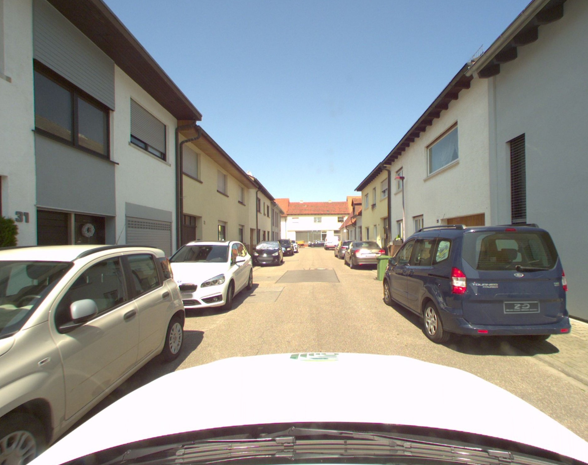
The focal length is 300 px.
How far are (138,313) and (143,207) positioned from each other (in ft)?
21.4

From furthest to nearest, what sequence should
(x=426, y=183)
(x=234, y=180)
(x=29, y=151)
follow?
(x=234, y=180) > (x=426, y=183) > (x=29, y=151)

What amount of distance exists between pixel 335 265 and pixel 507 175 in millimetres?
10988

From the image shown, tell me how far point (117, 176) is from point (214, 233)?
7.62m

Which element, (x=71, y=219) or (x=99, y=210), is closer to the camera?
(x=71, y=219)

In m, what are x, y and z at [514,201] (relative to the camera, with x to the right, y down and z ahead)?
(5.41, -0.74, 7.06)

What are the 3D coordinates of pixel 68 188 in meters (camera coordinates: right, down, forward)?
(-4.43, -0.85, 6.23)

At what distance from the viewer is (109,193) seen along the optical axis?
7438 mm

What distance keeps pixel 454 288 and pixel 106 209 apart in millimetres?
7487

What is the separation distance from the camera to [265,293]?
859 cm

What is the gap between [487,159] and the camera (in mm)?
7950

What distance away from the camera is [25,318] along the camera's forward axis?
2.09 metres

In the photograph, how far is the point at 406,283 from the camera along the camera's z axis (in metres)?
5.60

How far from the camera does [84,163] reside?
668 cm

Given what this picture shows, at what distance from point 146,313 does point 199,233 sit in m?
10.7

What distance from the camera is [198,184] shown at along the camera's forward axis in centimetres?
1337

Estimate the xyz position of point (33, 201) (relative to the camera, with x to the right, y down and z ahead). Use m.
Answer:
(-4.46, -0.53, 5.46)

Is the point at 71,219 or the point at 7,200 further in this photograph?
the point at 71,219

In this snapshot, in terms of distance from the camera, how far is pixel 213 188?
15.4 meters

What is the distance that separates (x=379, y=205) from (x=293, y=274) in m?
11.1

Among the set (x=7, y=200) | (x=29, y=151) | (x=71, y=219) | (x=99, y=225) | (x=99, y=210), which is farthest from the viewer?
(x=99, y=225)

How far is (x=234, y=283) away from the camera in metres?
7.29

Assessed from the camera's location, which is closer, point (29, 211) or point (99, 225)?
point (29, 211)
